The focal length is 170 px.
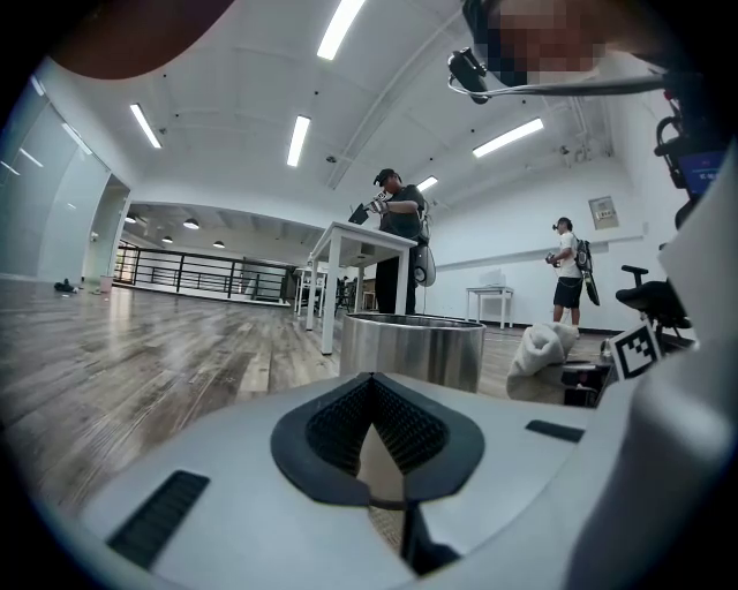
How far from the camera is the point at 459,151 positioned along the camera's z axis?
2683 millimetres

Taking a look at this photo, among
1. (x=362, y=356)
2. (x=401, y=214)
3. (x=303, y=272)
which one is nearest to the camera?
(x=362, y=356)

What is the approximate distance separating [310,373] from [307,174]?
4921mm

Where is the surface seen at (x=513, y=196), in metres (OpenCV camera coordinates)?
(3.067, -2.041, 2.797)

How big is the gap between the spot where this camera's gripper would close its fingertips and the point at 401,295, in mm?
1080

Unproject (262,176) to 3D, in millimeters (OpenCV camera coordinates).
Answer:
(-2685, -2905, 3503)

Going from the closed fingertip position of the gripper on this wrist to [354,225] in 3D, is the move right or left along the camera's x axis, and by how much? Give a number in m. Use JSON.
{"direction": "left", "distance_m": 0.094}

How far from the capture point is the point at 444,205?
414.3 centimetres

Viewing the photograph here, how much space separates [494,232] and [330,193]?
14.071 ft

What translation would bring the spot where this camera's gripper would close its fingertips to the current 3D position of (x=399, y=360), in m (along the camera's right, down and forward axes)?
(0.027, 0.025, 0.082)

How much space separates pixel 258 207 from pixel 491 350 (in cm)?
498.9

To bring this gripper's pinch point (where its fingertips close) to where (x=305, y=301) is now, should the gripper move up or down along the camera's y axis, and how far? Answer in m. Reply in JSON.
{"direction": "down", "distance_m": 0.167}

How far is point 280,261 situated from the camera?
5571mm

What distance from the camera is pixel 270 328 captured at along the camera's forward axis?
4.678 ft

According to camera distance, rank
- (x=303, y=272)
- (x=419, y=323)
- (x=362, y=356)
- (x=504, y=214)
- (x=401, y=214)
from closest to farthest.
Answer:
(x=362, y=356), (x=419, y=323), (x=401, y=214), (x=303, y=272), (x=504, y=214)

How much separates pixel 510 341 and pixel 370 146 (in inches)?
161.51

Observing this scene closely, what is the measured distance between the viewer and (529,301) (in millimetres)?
2641

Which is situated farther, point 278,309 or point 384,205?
point 278,309

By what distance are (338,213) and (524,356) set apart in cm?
506.1

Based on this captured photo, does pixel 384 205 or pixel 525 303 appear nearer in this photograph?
pixel 384 205

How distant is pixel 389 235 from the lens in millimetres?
1076

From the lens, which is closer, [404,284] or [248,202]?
[404,284]

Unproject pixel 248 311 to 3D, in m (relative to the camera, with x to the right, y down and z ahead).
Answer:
(-1.840, 0.298, 2.342)

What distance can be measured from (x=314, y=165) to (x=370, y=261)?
374.4cm

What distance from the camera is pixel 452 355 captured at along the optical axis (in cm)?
18.2

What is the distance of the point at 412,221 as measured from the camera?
142.6 cm

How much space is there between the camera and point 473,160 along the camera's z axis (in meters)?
2.780
